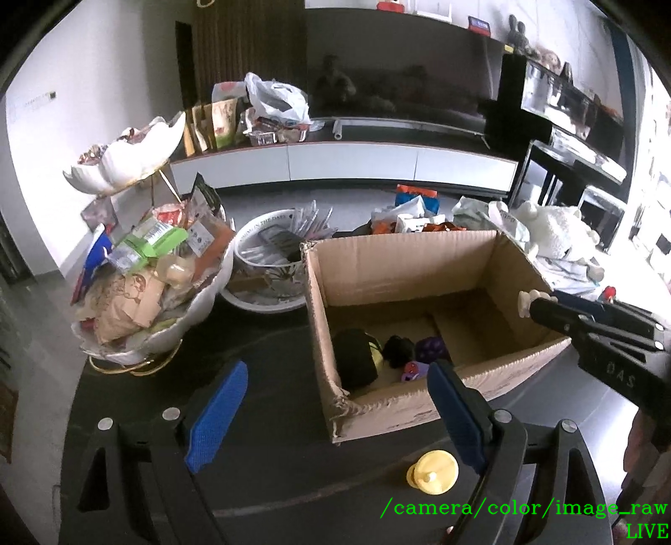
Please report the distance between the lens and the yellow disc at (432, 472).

17.1 cm

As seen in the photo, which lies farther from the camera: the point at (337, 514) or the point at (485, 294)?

The point at (485, 294)

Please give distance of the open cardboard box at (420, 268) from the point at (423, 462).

18.9 cm

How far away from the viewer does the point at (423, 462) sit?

18.2 cm

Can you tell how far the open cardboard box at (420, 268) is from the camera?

25.6 cm

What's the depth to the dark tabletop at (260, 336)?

33.9 cm

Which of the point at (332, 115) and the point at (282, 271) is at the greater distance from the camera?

The point at (332, 115)

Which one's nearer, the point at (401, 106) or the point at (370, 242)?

The point at (370, 242)

